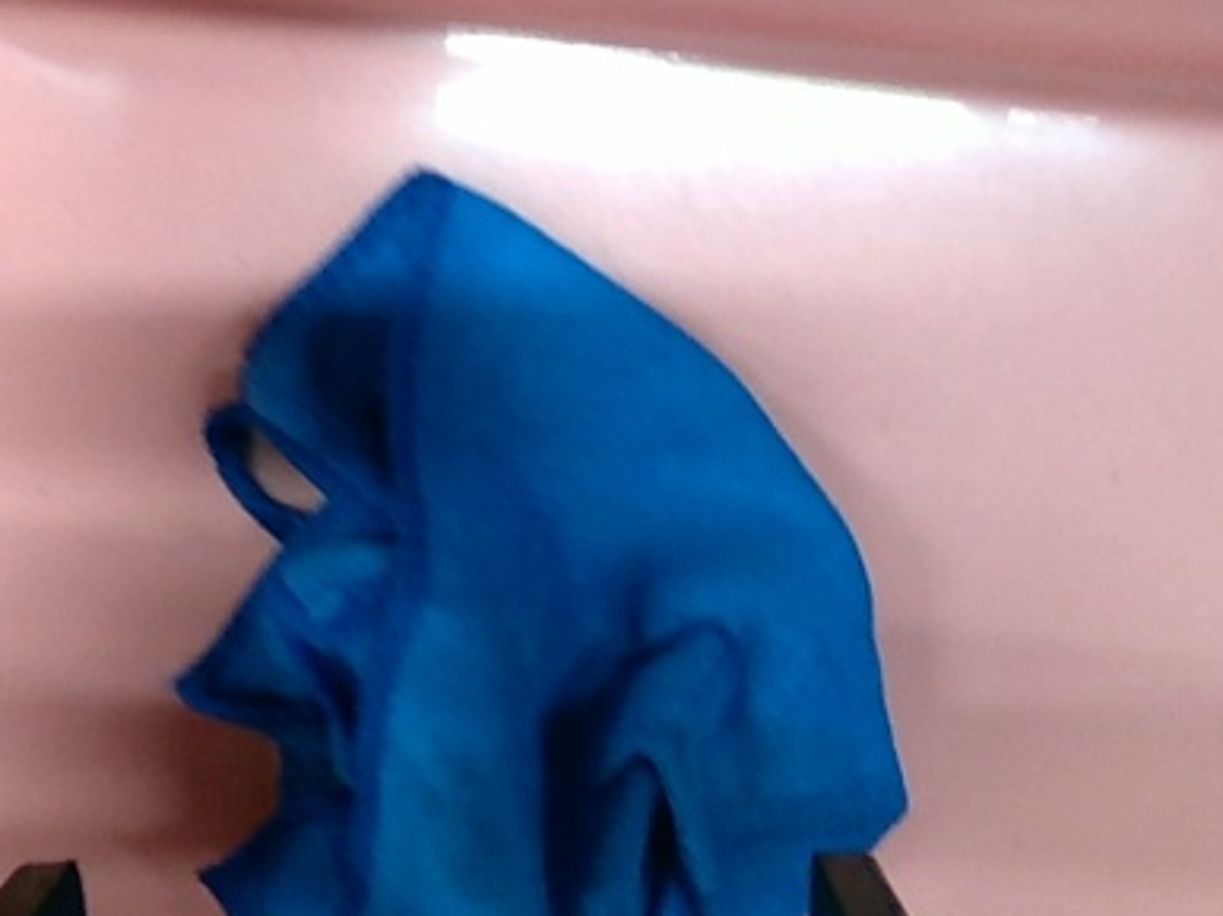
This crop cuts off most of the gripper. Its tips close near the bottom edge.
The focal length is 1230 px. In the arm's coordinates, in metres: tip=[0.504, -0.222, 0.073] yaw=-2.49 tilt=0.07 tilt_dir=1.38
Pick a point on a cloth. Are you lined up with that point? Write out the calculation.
Cloth: pixel (556, 664)
Spot straight below the gripper: (471, 776)
Offset right in the image ≈ 0.013 m
Offset up in the image ≈ 0.014 m
Image right, in the arm's axes = (cos(yaw), sin(yaw)) = (cos(-2.49), sin(-2.49)) = (-0.795, -0.606)
Image up, in the arm's axes = (-sin(yaw), cos(yaw)) = (0.606, -0.795)
Move = offset right · image right + offset up · image up = 0.013 · (-0.795, -0.606) + 0.014 · (0.606, -0.795) = (-0.002, -0.019) m
Goal = tip + move = (0.504, -0.222) + (-0.002, -0.019) = (0.502, -0.241) m
Distance to move = √((-0.002)² + (-0.019)²) = 0.019 m
Lined up (within 0.02 m)? 0.019 < 0.02, so yes
